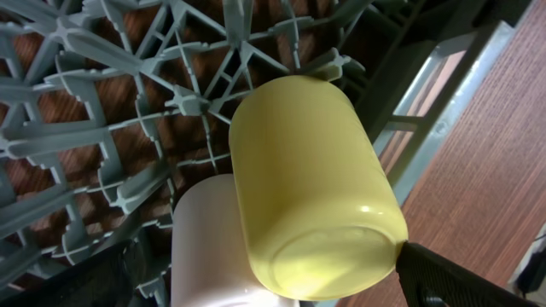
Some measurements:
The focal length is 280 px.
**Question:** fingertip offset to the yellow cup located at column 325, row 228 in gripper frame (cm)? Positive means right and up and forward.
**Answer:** +1.8, +1.2, -0.2

